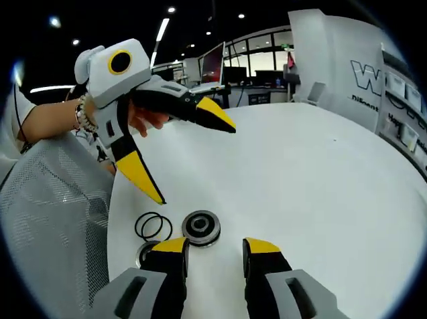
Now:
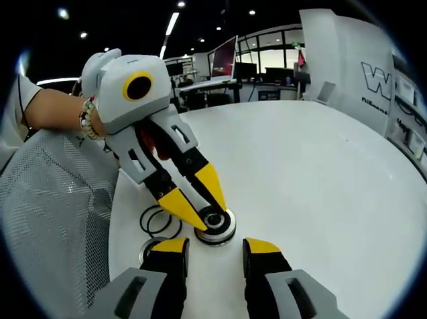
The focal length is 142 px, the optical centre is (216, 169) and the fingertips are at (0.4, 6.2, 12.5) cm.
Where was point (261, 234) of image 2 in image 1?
[258, 234]
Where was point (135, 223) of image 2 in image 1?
[130, 229]
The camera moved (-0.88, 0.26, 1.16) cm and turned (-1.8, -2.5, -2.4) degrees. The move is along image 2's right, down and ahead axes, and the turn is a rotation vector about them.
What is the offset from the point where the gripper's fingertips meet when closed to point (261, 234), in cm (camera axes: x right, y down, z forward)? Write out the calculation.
Match in image 1: (258, 234)
Lens distortion: too large to triangulate
Estimated depth ~ 13.2 cm
Right of the camera ~ 4.8 cm
Down from the camera ~ 6.8 cm
From the fingertips = (right, down, depth) - fingertips = (4.8, 6.8, 13.2) - (0.4, 6.2, 12.5) = (4.4, 0.6, 0.7) cm
Between the fingers? maybe
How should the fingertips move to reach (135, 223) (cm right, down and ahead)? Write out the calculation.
Match in image 1: (130, 229)
Lens distortion: too large to triangulate
Estimated depth ~ 15.0 cm
Right of the camera ~ -10.3 cm
Down from the camera ~ 6.9 cm
From the fingertips = (right, down, depth) - fingertips = (-10.3, 6.9, 15.0) - (0.4, 6.2, 12.5) = (-10.7, 0.7, 2.5) cm
Between the fingers? no
